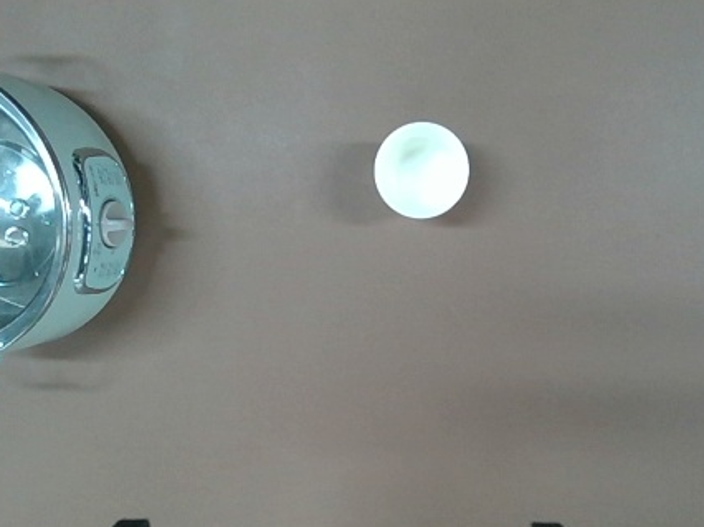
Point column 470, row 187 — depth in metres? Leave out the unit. 0.607
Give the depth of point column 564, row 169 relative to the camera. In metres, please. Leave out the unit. 0.597
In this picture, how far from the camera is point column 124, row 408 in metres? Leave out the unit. 0.655
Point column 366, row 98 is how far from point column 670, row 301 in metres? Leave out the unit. 0.346
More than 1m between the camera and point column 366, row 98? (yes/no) No.
